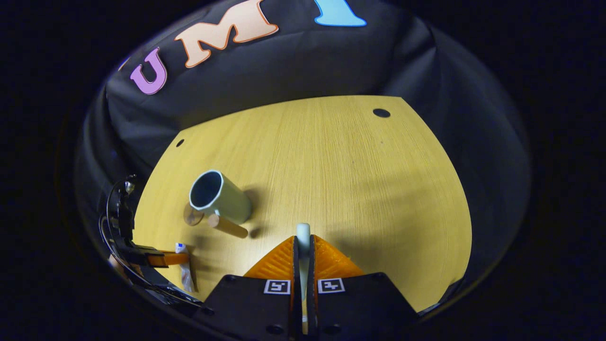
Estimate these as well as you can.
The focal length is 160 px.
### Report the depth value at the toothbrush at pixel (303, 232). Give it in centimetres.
approximately 13.1 centimetres

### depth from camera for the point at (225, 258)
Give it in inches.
approximately 8.6 inches

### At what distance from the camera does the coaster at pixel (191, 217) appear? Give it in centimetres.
approximately 28.6 centimetres

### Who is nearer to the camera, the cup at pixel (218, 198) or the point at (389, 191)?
the cup at pixel (218, 198)

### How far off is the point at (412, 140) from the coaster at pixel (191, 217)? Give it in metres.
approximately 0.591 metres

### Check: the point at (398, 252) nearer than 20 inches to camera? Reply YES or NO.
YES

